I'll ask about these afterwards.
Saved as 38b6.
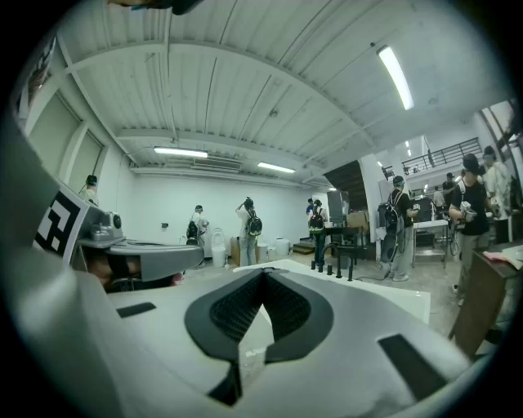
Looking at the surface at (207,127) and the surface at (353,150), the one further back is the surface at (353,150).
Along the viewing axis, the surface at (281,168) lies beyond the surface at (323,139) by 0.74m.
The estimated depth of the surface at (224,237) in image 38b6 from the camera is 3.62m.
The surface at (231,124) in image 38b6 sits 2.04m from the camera.
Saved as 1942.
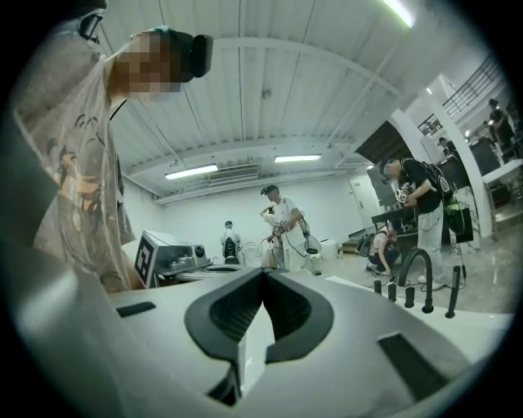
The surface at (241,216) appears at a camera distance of 3.49m.
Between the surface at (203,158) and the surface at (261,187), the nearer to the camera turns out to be the surface at (203,158).
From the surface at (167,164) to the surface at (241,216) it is 2.25m.
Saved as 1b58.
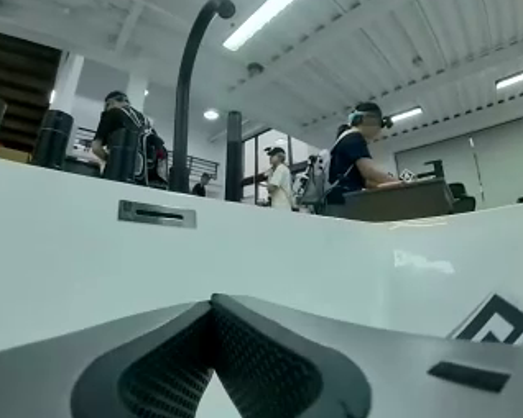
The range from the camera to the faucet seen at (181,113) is 0.39m.
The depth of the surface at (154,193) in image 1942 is 2.70m.
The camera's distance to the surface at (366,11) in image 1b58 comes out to 2.06m.
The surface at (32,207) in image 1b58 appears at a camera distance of 0.20m.
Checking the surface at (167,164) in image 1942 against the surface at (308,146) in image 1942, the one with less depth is the surface at (167,164) in image 1942.
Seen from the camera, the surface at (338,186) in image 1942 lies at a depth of 4.02m.
